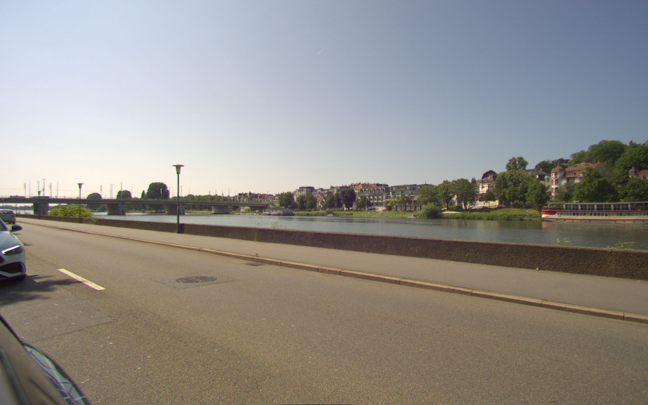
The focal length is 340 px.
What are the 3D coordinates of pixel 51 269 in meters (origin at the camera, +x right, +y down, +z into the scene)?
(-6.49, 1.61, 8.18)

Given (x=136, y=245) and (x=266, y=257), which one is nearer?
(x=266, y=257)

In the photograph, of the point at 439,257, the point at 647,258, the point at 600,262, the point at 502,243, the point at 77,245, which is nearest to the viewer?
the point at 647,258

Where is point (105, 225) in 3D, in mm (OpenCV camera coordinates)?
(-18264, 1992, 28786)

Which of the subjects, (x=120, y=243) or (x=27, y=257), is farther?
(x=120, y=243)

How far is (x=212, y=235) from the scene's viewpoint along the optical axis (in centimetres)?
1736

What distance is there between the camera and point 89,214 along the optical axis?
3792cm

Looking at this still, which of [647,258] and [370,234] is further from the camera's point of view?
[370,234]

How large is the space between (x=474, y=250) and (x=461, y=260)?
16.4 inches

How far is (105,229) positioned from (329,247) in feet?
69.5

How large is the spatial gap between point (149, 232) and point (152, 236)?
4.09 meters

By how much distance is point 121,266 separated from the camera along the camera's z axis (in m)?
8.91

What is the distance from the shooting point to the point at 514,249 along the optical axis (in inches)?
324

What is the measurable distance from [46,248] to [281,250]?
937 cm

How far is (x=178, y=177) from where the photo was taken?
2016 cm

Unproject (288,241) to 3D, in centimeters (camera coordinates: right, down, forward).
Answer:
(-122, 157, 1356)

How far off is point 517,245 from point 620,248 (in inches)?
93.5

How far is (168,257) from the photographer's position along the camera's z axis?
1103 centimetres

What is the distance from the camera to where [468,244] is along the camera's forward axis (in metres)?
8.87

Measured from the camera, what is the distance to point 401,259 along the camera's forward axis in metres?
9.71

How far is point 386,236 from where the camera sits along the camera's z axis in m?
10.6

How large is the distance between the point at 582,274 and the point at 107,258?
12638 mm

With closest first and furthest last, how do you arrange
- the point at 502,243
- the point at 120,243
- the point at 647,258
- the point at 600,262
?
1. the point at 647,258
2. the point at 600,262
3. the point at 502,243
4. the point at 120,243
